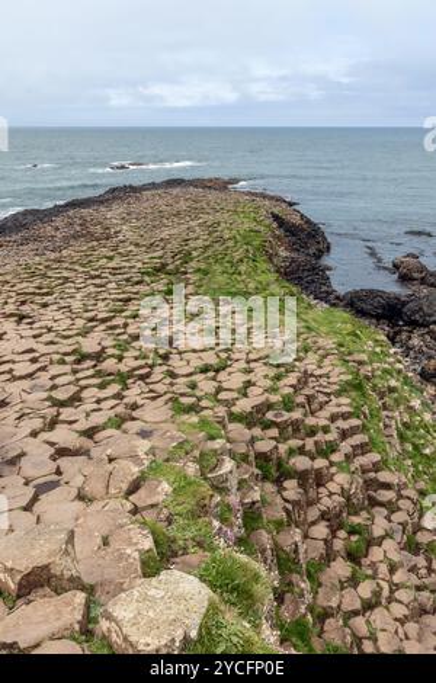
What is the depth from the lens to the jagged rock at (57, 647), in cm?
385.4
